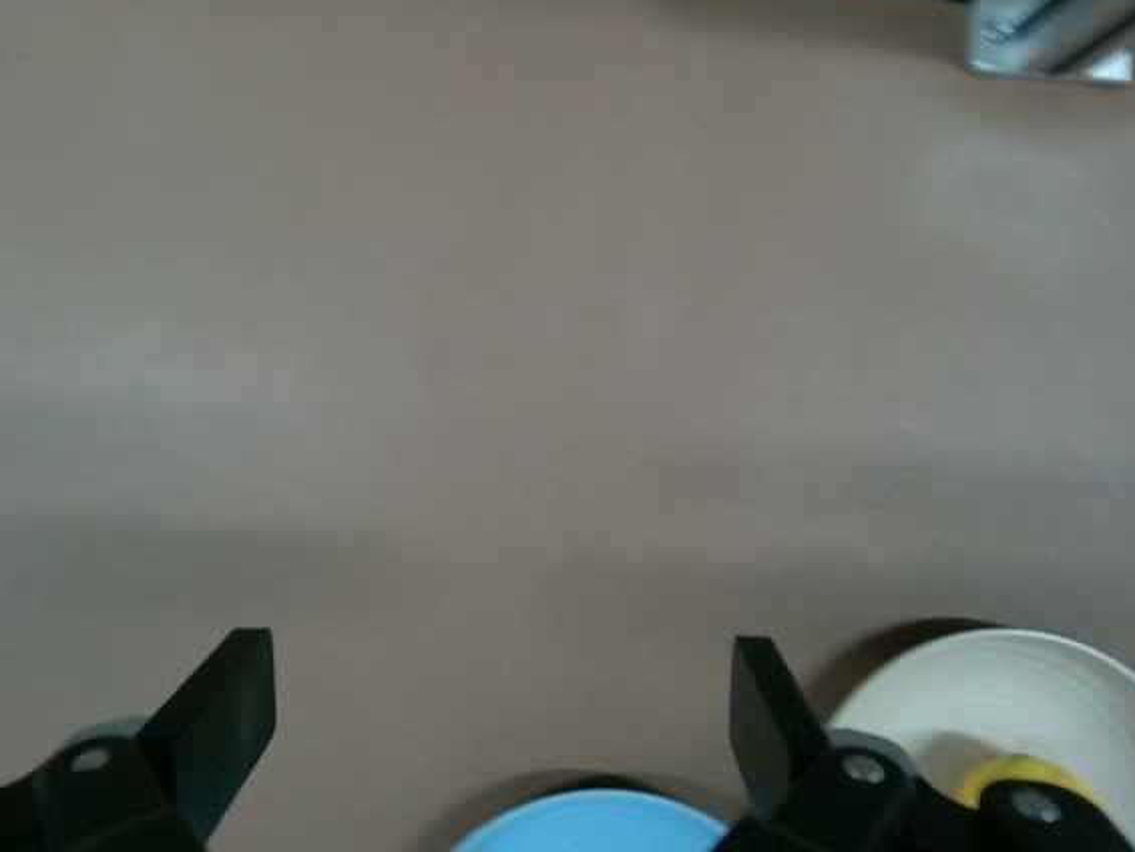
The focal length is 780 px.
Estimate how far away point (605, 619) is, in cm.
38.0
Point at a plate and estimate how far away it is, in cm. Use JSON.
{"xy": [593, 820], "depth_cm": 35.9}
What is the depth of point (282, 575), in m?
0.379
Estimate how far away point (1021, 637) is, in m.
0.362
